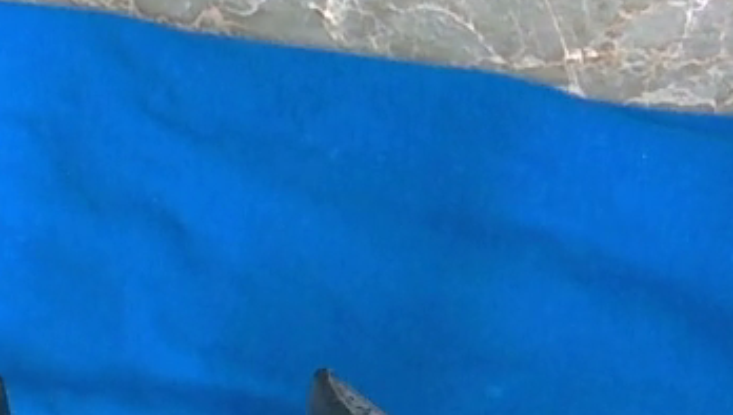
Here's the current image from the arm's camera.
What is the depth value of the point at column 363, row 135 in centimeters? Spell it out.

twenty-two centimetres

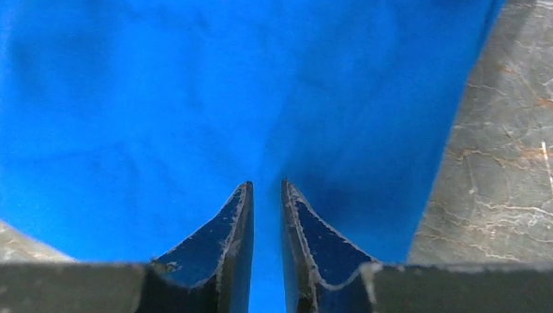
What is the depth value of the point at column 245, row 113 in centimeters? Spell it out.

eighteen centimetres

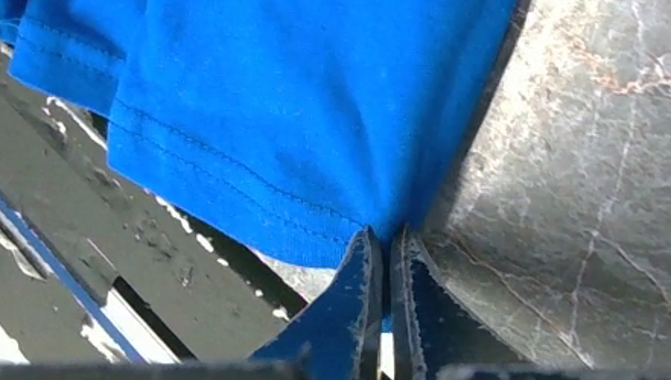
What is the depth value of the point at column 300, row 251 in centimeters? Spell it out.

sixteen centimetres

